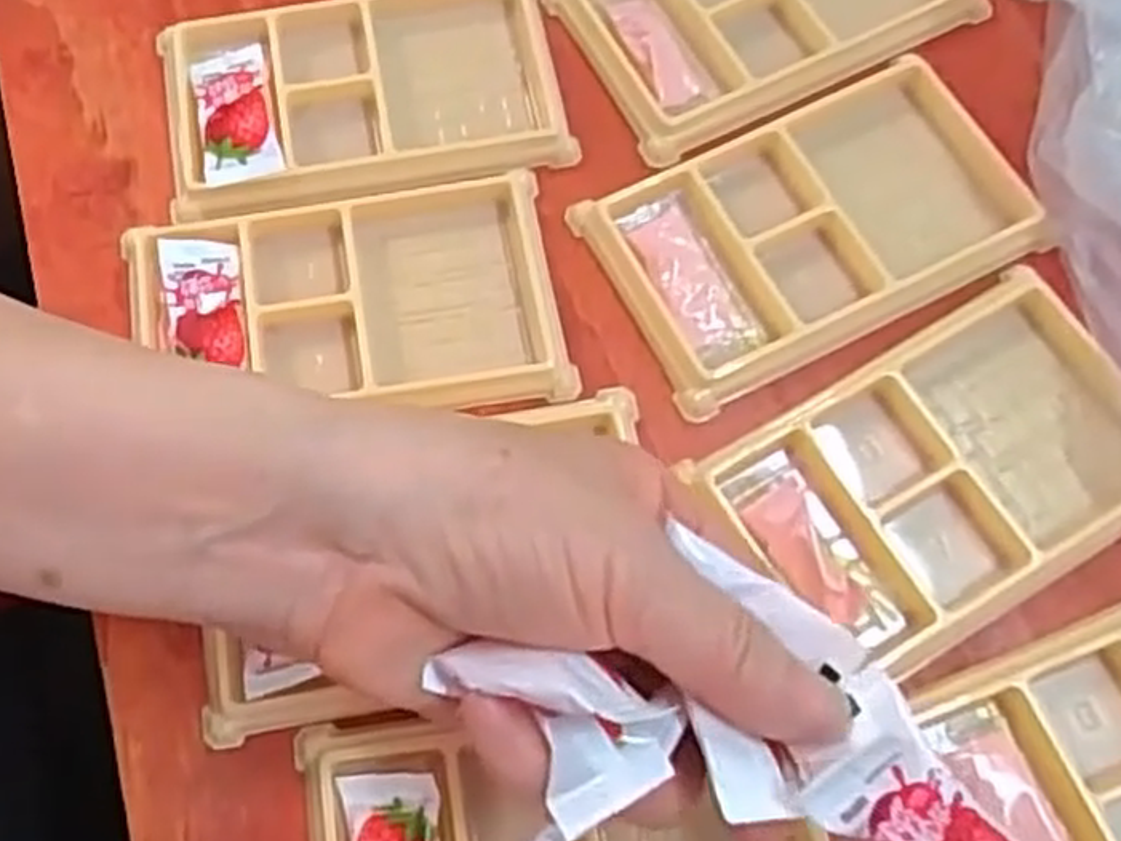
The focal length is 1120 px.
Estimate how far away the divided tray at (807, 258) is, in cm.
36.3
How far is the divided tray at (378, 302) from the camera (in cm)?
35.7
